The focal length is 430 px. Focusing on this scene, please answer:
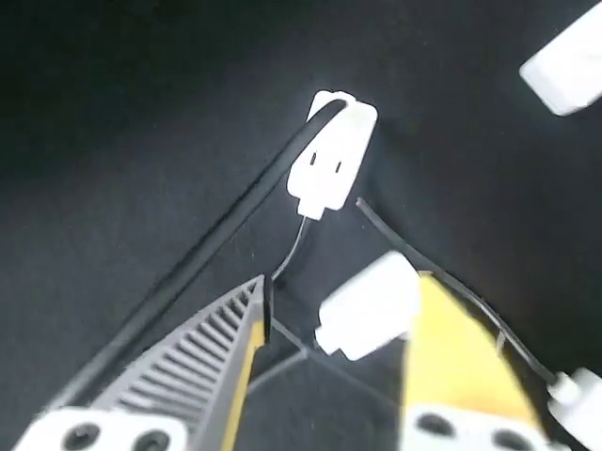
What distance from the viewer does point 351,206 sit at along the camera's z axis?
20.7 cm

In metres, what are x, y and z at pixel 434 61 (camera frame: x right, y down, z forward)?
(0.066, -0.073, 0.197)

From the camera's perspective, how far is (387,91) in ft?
0.657

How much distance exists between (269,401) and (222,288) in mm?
63

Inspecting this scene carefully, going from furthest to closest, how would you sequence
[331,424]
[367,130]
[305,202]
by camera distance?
[331,424] > [305,202] > [367,130]

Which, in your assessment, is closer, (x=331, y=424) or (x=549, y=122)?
(x=549, y=122)

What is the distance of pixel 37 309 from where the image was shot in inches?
9.08

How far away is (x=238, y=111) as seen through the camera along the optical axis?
0.683ft

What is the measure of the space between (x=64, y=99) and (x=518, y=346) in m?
0.253

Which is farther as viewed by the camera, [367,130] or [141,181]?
[141,181]

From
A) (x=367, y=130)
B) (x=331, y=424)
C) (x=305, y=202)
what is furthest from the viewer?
(x=331, y=424)

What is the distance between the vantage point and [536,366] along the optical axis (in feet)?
0.672

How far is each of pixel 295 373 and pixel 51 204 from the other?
0.504 ft

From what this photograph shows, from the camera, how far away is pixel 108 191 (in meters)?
0.219

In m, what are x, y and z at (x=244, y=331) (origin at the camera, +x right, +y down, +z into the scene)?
(-0.011, 0.027, 0.103)

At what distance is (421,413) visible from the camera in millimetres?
72

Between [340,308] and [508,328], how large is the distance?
0.083m

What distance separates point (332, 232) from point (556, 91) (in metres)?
0.115

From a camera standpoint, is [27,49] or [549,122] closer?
[549,122]

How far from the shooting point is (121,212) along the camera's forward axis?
22.0cm

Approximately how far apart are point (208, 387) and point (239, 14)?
177 mm

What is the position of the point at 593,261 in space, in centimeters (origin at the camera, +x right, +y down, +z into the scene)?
(14.0, 1.9, 19.9)

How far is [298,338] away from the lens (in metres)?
0.216
